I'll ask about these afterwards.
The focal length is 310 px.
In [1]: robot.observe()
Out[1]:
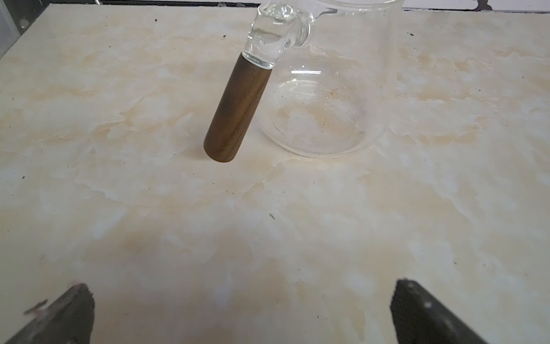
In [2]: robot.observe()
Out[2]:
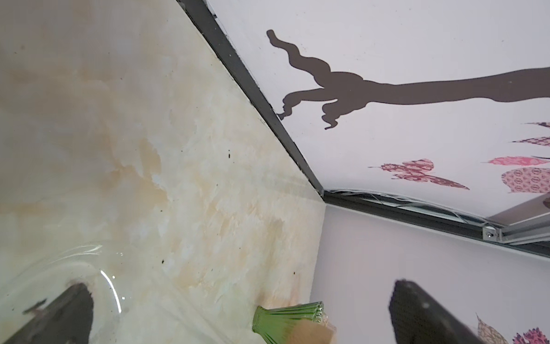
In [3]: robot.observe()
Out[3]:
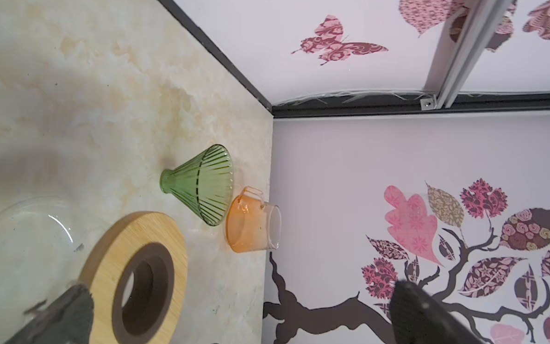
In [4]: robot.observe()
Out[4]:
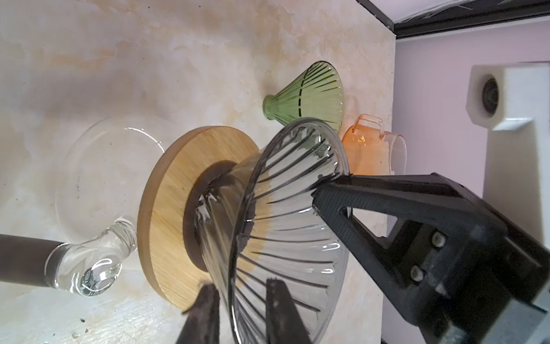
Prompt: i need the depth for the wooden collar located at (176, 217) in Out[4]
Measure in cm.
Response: 16.1 cm

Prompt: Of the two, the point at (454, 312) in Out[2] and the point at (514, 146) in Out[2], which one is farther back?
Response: the point at (454, 312) in Out[2]

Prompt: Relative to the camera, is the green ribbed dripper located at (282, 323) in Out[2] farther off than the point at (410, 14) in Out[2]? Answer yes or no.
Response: yes

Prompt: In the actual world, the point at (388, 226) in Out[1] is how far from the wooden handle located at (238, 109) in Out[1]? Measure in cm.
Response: 12.1 cm

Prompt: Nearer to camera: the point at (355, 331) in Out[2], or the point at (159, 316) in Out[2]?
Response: the point at (159, 316) in Out[2]

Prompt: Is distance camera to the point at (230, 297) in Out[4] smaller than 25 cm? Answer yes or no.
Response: yes

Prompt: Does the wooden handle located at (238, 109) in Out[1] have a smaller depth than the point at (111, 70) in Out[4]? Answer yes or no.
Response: yes

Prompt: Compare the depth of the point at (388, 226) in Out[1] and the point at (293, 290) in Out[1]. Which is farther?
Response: the point at (388, 226) in Out[1]

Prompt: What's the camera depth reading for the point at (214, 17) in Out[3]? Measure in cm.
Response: 49.5 cm

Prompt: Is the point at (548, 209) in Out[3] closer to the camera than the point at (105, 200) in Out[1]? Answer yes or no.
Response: no

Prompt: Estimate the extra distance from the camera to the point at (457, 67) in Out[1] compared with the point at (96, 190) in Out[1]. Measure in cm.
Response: 13.0 cm

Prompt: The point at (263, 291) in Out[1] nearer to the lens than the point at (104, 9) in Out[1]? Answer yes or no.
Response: yes

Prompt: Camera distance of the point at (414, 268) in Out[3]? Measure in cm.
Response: 80.1 cm

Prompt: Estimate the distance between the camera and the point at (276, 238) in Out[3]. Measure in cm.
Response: 64.2 cm

